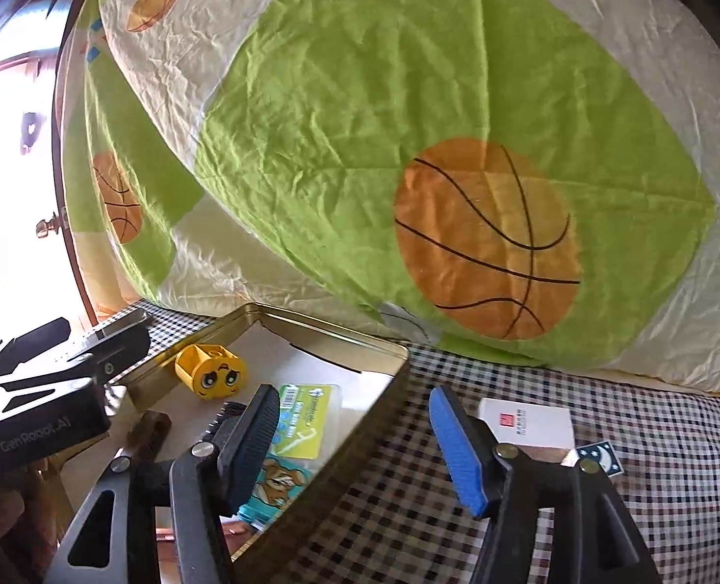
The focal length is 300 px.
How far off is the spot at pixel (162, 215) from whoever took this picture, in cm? Approx. 32.9 centimeters
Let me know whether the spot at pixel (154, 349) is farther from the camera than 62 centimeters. No
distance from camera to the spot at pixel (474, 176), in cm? Approx. 19.3 centimeters
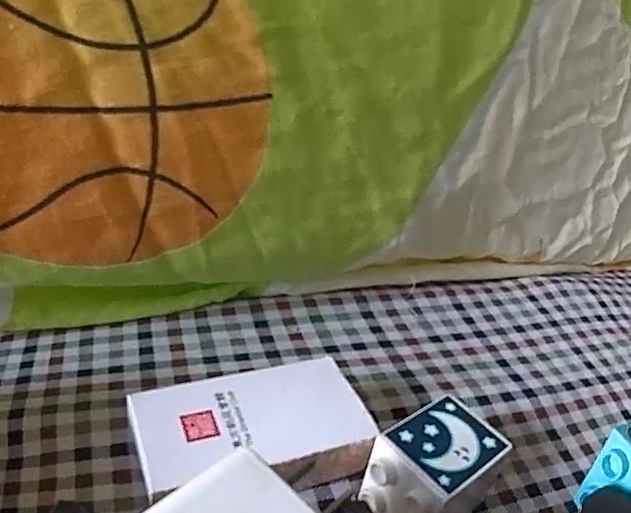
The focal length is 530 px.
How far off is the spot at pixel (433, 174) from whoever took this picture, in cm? Approx. 23.8 centimeters
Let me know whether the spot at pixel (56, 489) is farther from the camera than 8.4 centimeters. Yes
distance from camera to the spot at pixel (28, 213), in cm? Approx. 16.3 centimeters
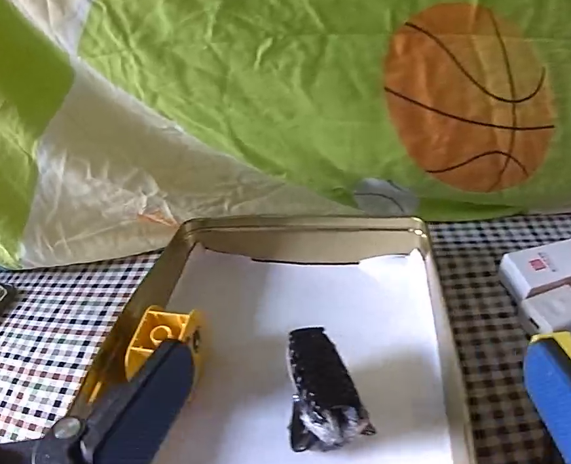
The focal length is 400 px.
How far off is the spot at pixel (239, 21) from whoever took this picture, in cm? Approx. 24.4 centimeters
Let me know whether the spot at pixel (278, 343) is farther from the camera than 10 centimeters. Yes
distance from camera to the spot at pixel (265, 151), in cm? Approx. 31.1 centimeters
